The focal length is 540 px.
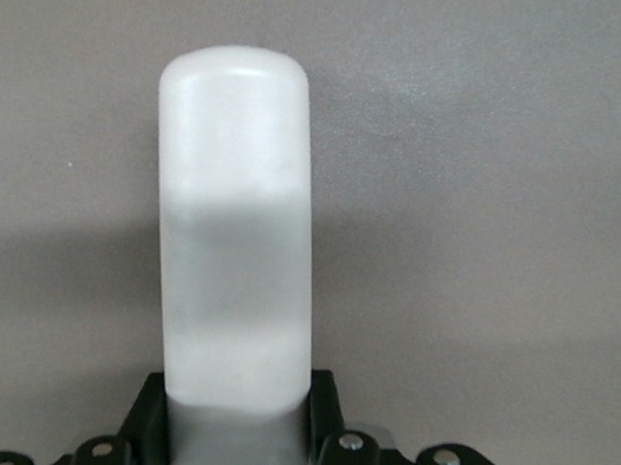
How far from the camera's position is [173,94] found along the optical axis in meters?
0.130

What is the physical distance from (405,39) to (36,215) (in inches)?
5.77

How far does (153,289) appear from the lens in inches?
7.61

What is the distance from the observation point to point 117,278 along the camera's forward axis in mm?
193

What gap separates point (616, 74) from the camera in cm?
18.9

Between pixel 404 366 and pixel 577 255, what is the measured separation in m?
0.073

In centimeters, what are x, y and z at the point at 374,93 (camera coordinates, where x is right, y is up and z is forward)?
(2.2, 4.9, 18.8)

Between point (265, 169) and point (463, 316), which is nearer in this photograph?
point (265, 169)

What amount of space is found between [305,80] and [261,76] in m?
0.016

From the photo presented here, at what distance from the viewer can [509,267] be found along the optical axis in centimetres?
19.5

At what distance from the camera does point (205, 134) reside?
0.128 metres

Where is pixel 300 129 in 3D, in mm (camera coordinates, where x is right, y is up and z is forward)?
(-3, 27, 138)

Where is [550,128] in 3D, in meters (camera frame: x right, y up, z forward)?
(0.084, 0.037, 0.190)

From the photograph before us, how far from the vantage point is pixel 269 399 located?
0.453 feet

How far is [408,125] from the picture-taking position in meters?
0.189

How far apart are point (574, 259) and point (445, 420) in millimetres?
74

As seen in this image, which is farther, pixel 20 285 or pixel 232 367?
pixel 20 285

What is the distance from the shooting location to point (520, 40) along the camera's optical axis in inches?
7.36

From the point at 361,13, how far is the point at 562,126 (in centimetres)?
8.1

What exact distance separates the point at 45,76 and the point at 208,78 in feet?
0.306

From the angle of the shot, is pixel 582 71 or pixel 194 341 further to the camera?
pixel 582 71
